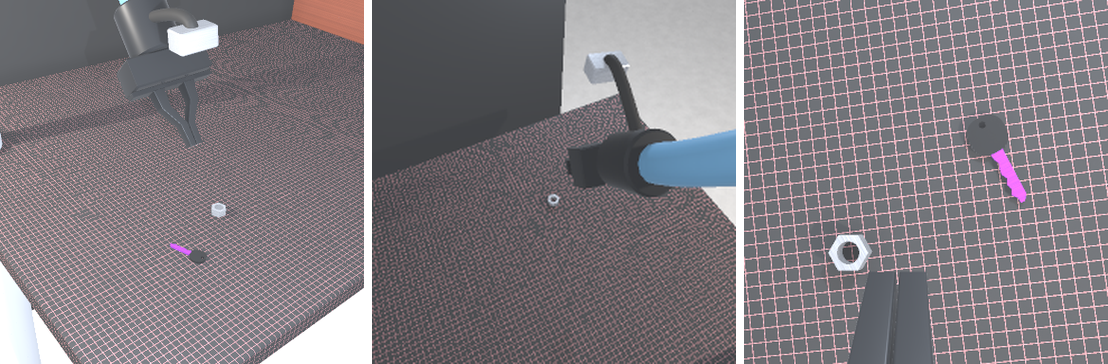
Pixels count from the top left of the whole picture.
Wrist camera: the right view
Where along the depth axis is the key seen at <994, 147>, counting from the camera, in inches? 9.9 inches
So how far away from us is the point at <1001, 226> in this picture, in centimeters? 25.2 centimeters
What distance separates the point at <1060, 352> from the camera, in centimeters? 24.3 centimeters
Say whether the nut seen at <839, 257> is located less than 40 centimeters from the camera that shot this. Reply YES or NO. YES
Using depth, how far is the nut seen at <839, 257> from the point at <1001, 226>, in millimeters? 91 millimeters
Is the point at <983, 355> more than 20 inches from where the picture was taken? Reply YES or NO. NO
